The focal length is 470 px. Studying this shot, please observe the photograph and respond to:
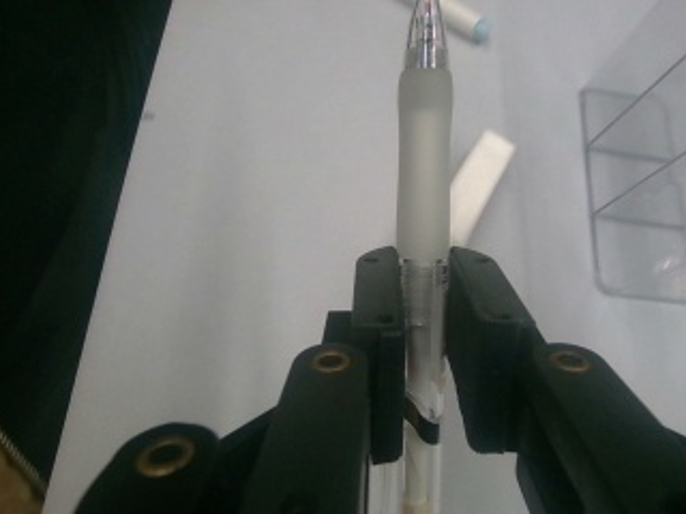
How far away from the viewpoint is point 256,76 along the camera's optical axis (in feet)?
0.787

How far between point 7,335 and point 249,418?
0.345ft

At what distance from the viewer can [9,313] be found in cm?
19.9

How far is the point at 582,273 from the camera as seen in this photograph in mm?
228

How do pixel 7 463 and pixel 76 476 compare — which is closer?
pixel 76 476

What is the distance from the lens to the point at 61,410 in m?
0.199

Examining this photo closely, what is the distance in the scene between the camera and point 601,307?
0.734 ft

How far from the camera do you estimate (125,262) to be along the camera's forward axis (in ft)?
0.665

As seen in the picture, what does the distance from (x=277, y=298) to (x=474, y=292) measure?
13.3cm

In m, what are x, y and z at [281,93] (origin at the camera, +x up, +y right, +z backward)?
(0.083, -0.031, -0.239)

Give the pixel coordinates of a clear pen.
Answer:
(423, 193)

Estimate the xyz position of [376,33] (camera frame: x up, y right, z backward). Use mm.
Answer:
(125, 19, -259)

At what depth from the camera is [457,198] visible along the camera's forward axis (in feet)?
0.682

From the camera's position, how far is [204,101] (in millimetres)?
231

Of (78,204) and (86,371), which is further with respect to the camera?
(78,204)

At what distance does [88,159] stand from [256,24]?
0.361 ft

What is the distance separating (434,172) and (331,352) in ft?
0.167
